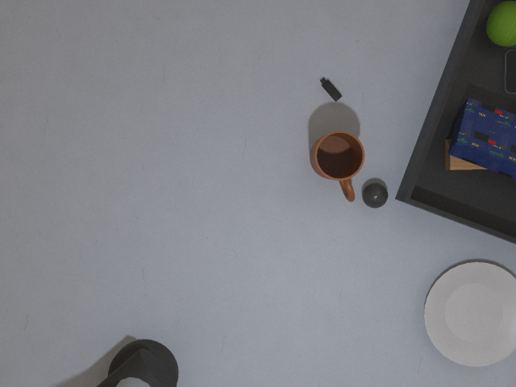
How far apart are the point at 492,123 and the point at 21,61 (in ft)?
2.379

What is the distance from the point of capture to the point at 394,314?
118.3 centimetres

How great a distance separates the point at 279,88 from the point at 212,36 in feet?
0.433

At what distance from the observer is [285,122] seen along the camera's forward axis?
117.2cm

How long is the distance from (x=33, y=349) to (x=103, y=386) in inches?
6.90

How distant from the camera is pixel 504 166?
108.6 centimetres

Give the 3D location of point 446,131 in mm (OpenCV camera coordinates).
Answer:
(295, -98, 1170)

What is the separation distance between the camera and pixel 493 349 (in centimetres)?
117.2

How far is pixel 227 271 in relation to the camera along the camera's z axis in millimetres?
1181

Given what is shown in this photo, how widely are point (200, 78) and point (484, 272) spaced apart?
0.537 meters

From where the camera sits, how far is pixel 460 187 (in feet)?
3.847

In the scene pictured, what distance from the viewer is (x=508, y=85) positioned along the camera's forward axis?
115.9 cm

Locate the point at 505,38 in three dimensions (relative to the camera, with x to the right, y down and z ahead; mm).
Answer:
(368, -231, 1111)

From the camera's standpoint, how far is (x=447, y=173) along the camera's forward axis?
3.845ft
